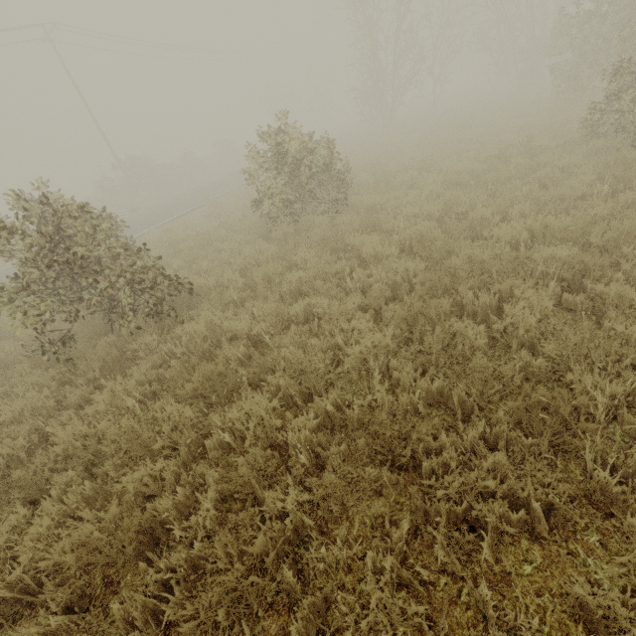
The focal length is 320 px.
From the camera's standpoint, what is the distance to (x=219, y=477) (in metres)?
3.38

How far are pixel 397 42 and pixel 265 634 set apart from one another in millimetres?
29439

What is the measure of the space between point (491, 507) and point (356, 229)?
6083 mm

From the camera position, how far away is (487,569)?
2256 millimetres

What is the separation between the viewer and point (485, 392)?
10.6 feet

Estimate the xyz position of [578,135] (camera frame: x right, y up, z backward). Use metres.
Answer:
(7.54, 5.27, -9.19)

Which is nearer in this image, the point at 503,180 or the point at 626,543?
the point at 626,543

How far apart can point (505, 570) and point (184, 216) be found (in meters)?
17.0

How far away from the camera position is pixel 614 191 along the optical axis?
6.28 m

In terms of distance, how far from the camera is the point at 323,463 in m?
3.25

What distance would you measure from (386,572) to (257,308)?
4.29 m

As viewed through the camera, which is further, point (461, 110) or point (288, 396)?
point (461, 110)

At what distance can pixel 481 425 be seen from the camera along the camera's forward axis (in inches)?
113

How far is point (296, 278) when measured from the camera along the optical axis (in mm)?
6117

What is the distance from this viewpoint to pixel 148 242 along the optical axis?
41.2ft

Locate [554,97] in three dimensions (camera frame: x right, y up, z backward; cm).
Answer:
(1136, 1060, -1531)

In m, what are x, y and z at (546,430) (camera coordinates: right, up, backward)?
(1.81, -0.90, -2.53)

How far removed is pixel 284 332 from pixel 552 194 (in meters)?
5.98

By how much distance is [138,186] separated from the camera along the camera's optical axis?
28.3 m

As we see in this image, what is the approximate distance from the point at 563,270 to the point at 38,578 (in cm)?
692

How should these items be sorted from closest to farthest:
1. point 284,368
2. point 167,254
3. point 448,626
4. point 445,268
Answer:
1. point 448,626
2. point 284,368
3. point 445,268
4. point 167,254

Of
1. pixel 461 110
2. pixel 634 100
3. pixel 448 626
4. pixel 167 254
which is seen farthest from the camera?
pixel 461 110
